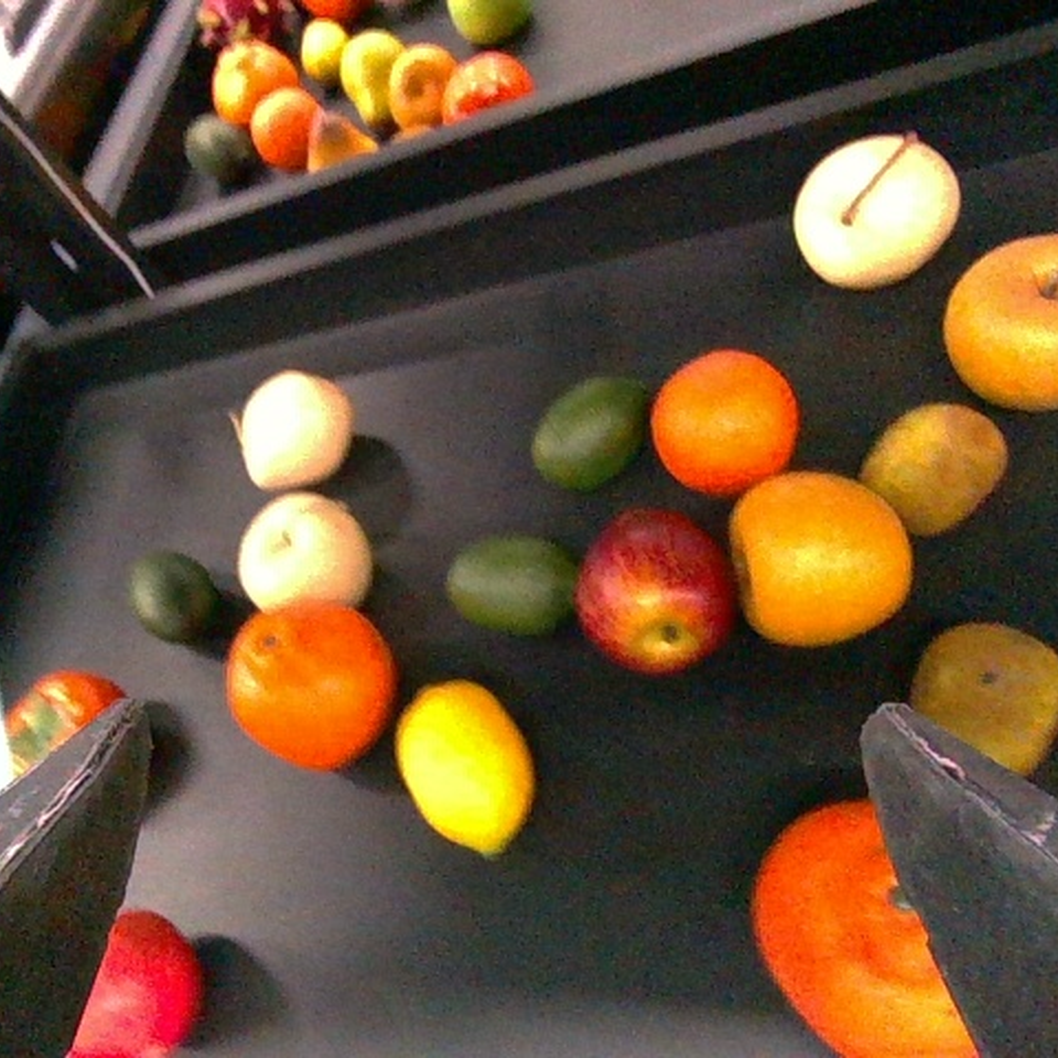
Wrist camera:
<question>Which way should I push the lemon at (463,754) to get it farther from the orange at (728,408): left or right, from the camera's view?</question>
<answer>Left.</answer>
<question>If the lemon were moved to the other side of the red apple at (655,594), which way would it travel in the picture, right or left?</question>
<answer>Right.</answer>
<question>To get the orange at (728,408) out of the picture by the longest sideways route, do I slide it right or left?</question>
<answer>Left.</answer>
